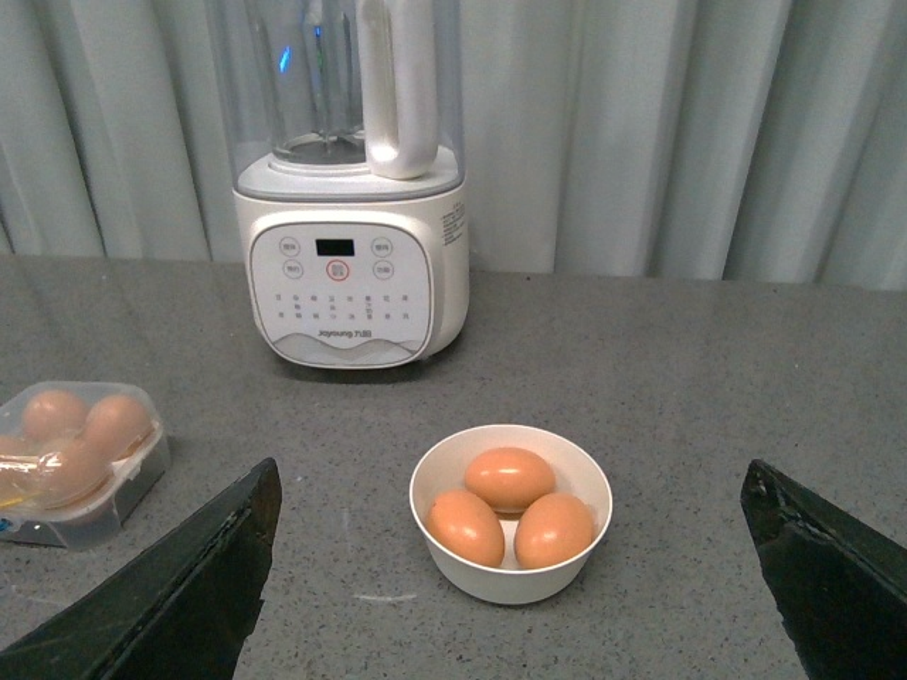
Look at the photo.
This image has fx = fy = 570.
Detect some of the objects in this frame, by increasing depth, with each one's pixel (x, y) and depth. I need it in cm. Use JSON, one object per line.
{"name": "brown egg", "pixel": [557, 527], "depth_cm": 31.3}
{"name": "brown egg", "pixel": [459, 520], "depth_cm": 32.2}
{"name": "brown egg", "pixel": [65, 471], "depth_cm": 34.6}
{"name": "brown egg", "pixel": [509, 479], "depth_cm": 35.2}
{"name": "clear plastic egg container", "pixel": [77, 459], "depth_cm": 35.2}
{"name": "brown egg", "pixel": [9, 445], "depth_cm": 36.3}
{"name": "white bowl", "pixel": [442, 468], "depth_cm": 36.5}
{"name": "brown egg", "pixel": [115, 425], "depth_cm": 38.4}
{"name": "brown egg", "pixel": [48, 415], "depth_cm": 38.7}
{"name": "white blender", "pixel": [245, 87], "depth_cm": 45.6}
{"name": "white curtain", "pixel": [697, 139], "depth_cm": 66.8}

